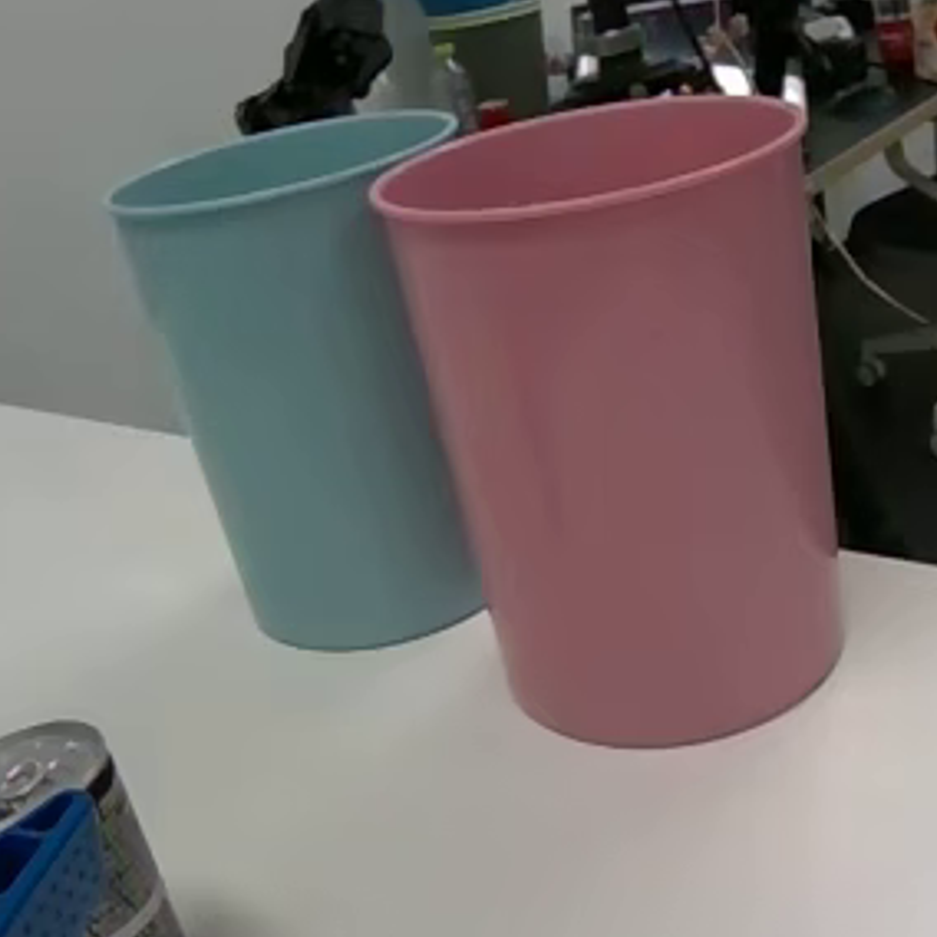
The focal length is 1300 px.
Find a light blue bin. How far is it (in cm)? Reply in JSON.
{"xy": [298, 377], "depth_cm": 56.0}
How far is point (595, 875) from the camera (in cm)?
45.4
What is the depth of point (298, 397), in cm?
56.3
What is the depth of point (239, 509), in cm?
60.6
